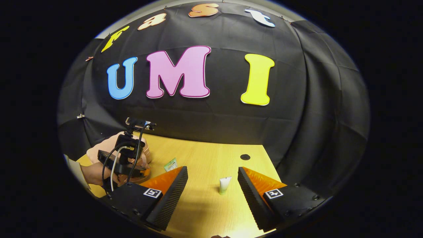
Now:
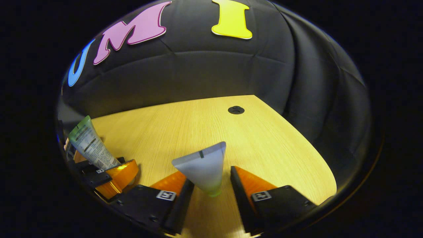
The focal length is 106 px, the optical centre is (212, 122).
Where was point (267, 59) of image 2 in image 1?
[277, 119]
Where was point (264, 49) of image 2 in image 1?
[276, 112]
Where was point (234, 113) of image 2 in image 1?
[243, 159]
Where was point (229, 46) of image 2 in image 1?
[251, 111]
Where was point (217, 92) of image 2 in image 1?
[237, 141]
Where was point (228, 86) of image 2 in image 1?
[245, 138]
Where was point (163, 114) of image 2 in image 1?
[199, 150]
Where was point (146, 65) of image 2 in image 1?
[193, 115]
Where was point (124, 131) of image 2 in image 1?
[169, 155]
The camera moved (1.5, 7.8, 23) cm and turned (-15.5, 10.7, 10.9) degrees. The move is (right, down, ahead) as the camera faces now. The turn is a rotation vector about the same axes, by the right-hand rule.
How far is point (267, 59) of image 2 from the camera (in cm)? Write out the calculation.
In image 1: (277, 119)
Lens distortion: too large to triangulate
Estimated depth ≈ 32.6 cm
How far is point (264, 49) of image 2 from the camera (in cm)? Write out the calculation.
In image 1: (276, 112)
Lens distortion: too large to triangulate
Estimated depth ≈ 29.4 cm
